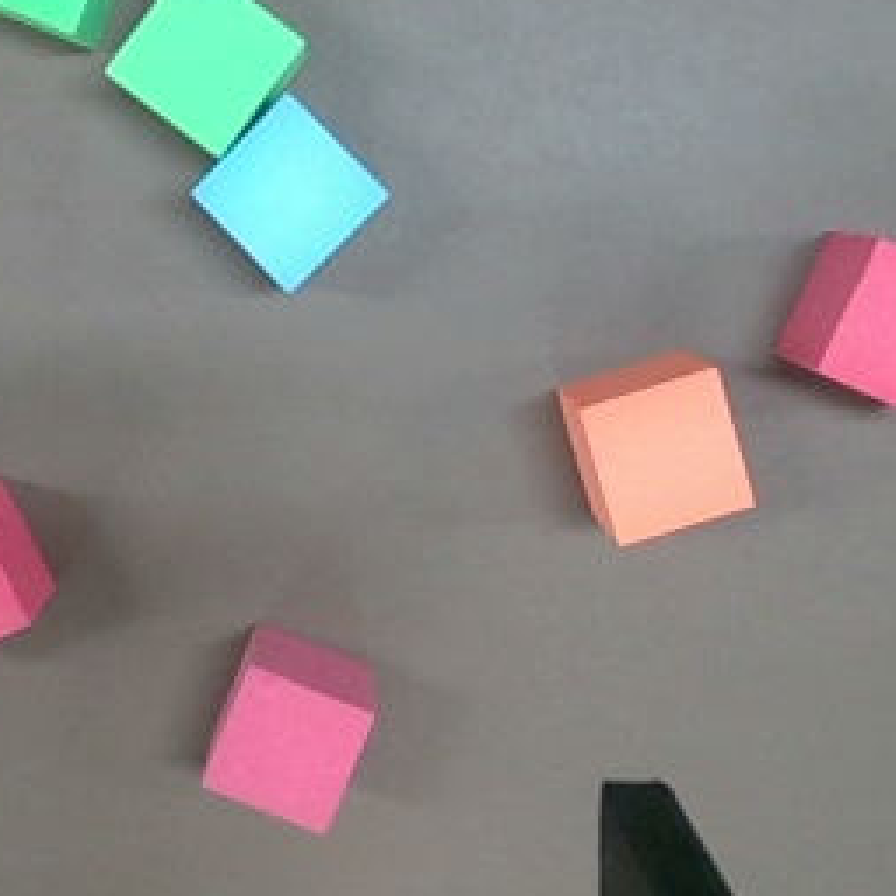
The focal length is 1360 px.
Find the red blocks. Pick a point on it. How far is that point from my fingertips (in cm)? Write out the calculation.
Where the fingertips would meet: pixel (202, 810), depth ≈ 16.4 cm
Red blocks: pixel (292, 726), depth ≈ 57.9 cm
Ahead = object depth − fingertip depth = 57.9 − 16.4 = 41.5 cm
Right of the fingertips ≈ 1.1 cm
Down from the fingertips ≈ 11.5 cm
Straight-line distance = √(ahead² + right² + down²) = √(41.5² + 1.1² + 11.5²) = 43.1 cm
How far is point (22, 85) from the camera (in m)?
0.62
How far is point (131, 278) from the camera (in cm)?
62.6
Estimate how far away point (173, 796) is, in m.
0.65
